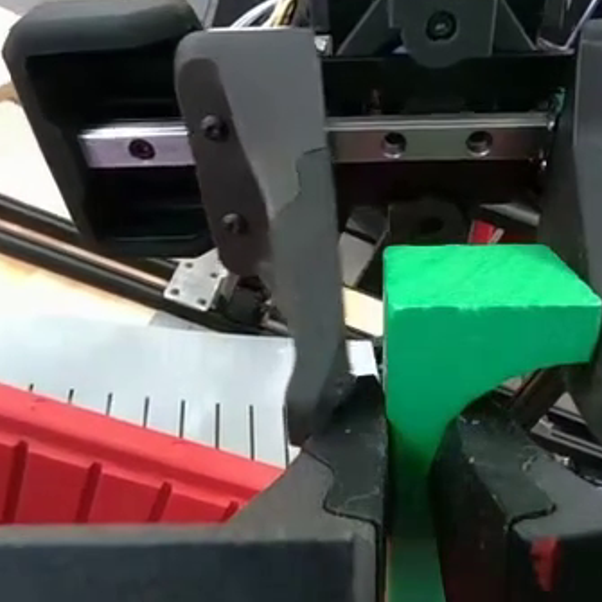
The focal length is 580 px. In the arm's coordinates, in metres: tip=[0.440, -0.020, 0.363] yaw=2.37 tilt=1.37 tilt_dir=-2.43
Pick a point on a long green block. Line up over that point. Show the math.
Long green block: pixel (491, 306)
Spot straight below the gripper: (403, 403)
Offset right in the image ≈ -0.003 m
Offset up in the image ≈ -0.011 m, after correcting for the viewing angle (in raw pixels, the point is above the landing spot)
Image right, in the arm's axes = (cos(yaw), sin(yaw)) = (cos(2.37), sin(2.37)) = (-0.717, 0.697)
Image up, in the arm's axes = (-sin(yaw), cos(yaw)) = (-0.697, -0.717)
Move = offset right · image right + offset up · image up = -0.003 · (-0.717, 0.697) + (-0.011) · (-0.697, -0.717) = (0.010, 0.006) m
Goal = tip + move = (0.440, -0.020) + (0.010, 0.006) = (0.450, -0.014) m
Distance to move = √(0.010² + 0.006²) = 0.012 m
Lined up already (within 0.02 m)? 0.012 < 0.02, so yes
